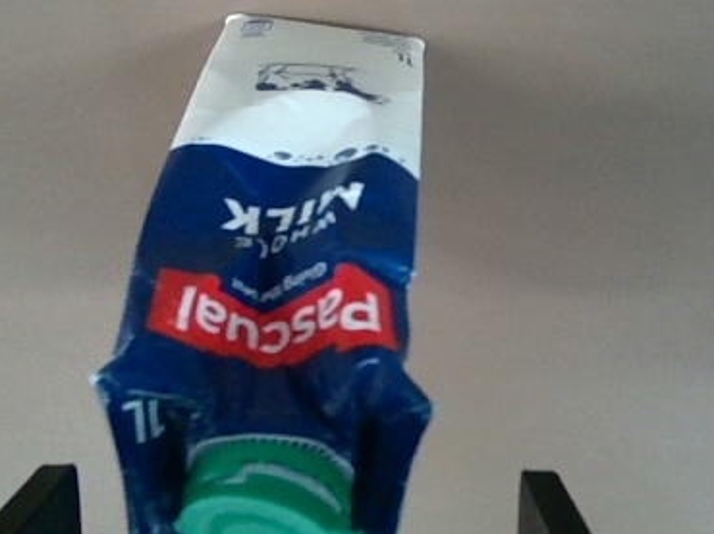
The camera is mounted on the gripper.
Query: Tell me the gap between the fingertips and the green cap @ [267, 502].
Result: 44 millimetres.
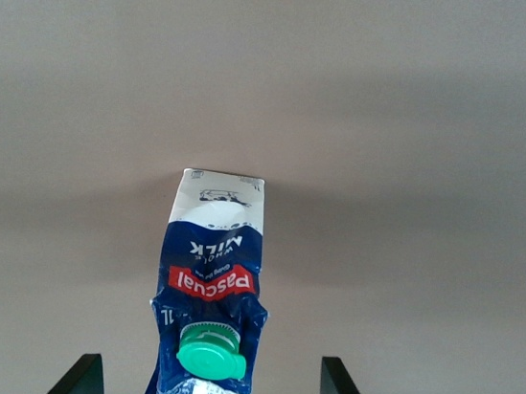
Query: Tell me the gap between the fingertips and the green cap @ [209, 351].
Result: 16 millimetres.
